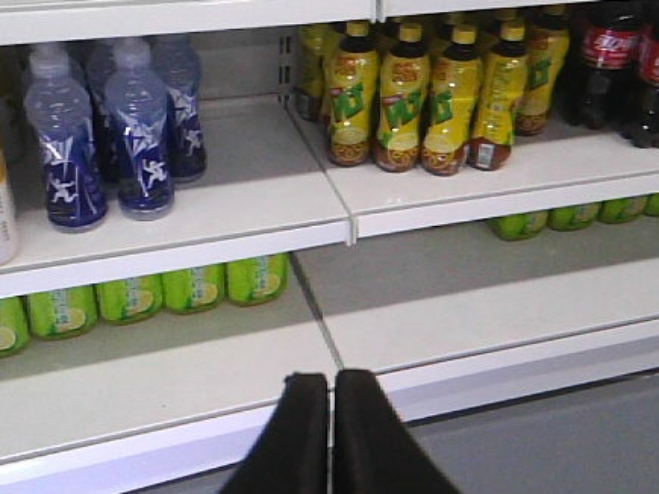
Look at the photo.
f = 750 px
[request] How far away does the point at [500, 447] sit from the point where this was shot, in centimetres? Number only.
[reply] 124.2
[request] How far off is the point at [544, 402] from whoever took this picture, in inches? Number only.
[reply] 52.1
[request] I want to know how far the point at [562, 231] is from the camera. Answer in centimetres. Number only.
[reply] 142.4
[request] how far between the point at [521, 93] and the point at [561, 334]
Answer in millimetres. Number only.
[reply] 405
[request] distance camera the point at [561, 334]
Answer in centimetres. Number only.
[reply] 121.0
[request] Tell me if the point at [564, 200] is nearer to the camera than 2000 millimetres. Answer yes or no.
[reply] yes
